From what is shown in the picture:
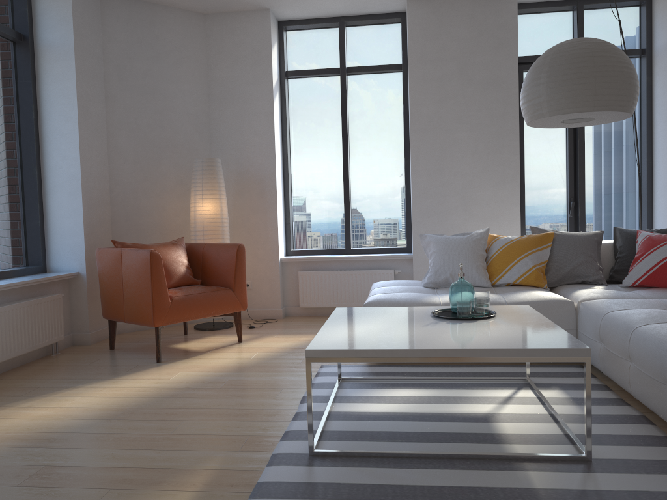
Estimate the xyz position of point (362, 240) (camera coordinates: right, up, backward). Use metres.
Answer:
(0.30, 0.10, -6.03)

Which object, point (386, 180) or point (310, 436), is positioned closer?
point (310, 436)

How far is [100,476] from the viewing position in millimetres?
2224

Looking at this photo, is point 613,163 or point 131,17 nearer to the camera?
point 131,17

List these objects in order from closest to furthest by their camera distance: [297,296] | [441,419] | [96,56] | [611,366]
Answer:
1. [441,419]
2. [611,366]
3. [96,56]
4. [297,296]

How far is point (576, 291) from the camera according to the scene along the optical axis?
153 inches

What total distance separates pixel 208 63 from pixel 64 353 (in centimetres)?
300

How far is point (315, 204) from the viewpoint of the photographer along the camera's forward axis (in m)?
6.06

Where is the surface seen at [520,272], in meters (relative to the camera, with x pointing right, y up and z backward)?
(1.34, -0.16, -4.16)

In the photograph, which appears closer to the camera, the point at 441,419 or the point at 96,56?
the point at 441,419

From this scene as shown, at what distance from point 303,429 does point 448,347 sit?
2.68 ft

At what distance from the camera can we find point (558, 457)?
2207 millimetres

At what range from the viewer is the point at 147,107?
5291mm

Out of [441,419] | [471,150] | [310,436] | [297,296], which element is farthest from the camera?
[297,296]

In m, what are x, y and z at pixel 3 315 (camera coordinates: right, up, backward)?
(-2.15, -0.43, -3.77)

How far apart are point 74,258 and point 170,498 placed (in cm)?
318

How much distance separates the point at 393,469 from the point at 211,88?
4.47 metres

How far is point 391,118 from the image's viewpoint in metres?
5.92

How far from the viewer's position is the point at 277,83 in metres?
5.80

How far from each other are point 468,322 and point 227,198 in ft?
11.4

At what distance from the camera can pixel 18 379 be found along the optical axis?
3705 mm

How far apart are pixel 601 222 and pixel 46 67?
5220mm

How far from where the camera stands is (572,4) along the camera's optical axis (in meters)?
5.54
